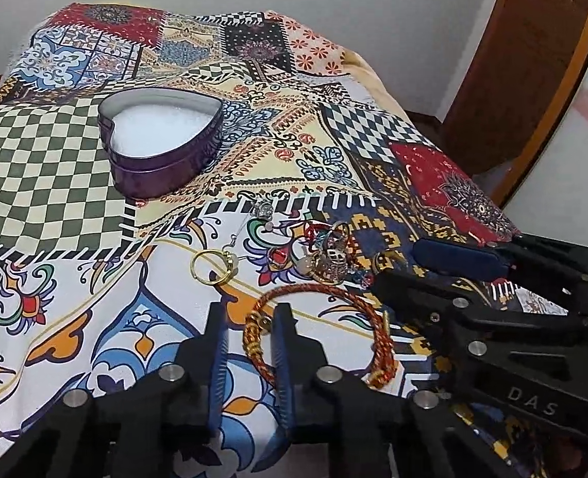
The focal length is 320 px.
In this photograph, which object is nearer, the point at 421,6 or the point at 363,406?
the point at 363,406

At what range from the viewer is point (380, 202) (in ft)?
0.70

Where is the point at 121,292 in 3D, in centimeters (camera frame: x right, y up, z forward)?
(-7.9, -2.5, 13.0)

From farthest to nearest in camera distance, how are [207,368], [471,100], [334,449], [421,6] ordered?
[471,100]
[421,6]
[207,368]
[334,449]

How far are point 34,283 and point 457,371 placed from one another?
19.9cm

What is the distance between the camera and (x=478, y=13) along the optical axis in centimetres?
143.1

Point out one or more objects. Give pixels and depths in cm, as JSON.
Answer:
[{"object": "purple heart-shaped tin", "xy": [161, 149], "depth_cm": 19.2}]

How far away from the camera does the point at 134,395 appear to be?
0.07 metres

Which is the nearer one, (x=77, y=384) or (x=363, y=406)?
(x=363, y=406)

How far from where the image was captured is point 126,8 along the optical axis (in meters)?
0.51

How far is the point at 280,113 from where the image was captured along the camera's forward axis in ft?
0.89

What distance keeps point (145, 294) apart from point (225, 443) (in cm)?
7.2

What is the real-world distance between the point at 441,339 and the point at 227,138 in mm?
221

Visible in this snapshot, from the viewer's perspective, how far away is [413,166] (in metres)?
0.33

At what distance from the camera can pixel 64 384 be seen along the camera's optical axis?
91 millimetres

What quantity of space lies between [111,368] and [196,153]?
15.5 cm

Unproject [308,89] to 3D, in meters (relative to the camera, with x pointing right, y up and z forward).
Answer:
(0.026, 0.212, 0.416)

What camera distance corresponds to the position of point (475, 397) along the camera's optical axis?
7.9 centimetres
